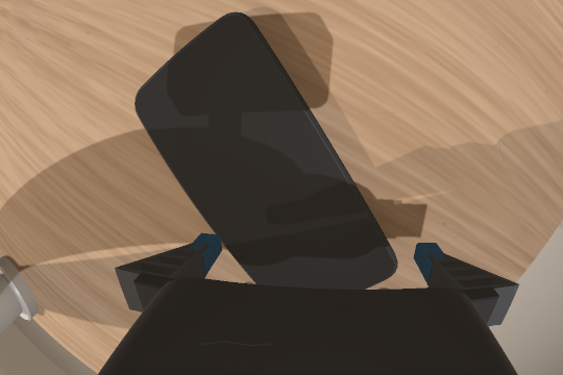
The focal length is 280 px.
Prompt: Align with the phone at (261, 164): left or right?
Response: left

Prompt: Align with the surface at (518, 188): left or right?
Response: right

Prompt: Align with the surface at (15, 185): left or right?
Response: left

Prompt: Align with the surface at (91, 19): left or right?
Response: left

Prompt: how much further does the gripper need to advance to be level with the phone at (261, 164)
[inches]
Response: 0.6 in

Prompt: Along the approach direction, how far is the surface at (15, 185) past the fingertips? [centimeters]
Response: 3.0 cm

